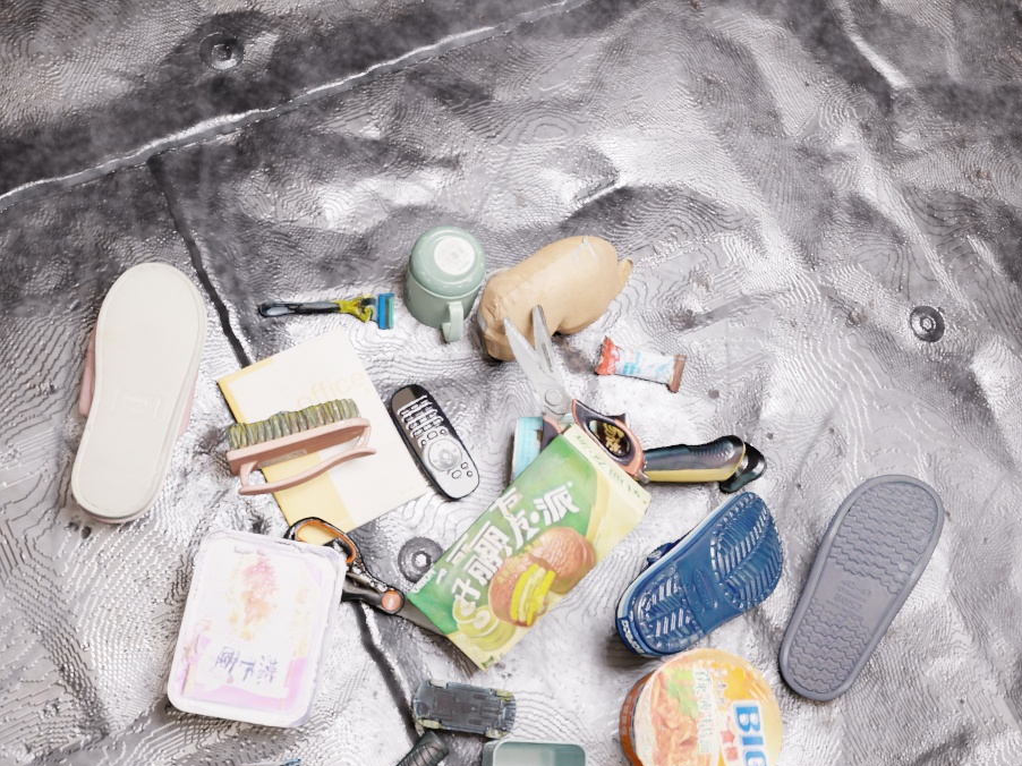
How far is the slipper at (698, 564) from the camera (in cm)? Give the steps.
Opposite edges: (622, 640), (776, 527)
Actual size parallel to the image plane ≈ 20.1 cm
Size in the image = sqrt((776 - 622)^2 + (640 - 527)^2) = 191 px
Focal length ≈ 1040 px
Distance = focal length * actual size / size in the image = 1040 * 20.1 / 191 = 109.4 cm
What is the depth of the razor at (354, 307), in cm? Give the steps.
Opposite edges: (257, 310), (393, 310)
Actual size parallel to the image plane ≈ 14.7 cm
Size in the image = 393 - 257 = 136 px
Distance = focal length * actual size / size in the image = 1040 * 14.7 / 136 = 112.4 cm
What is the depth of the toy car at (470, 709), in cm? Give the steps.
Opposite edges: (412, 704), (516, 714)
Actual size parallel to the image plane ≈ 10.5 cm
Size in the image = sqrt((516 - 412)^2 + (714 - 704)^2) = 104 px
Distance = focal length * actual size / size in the image = 1040 * 10.5 / 104 = 105.0 cm
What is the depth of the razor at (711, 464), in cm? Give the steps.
Opposite edges: (648, 478), (765, 458)
Actual size parallel to the image plane ≈ 13.0 cm
Size in the image = sqrt((765 - 648)^2 + (478 - 458)^2) = 119 px
Distance = focal length * actual size / size in the image = 1040 * 13.0 / 119 = 113.6 cm
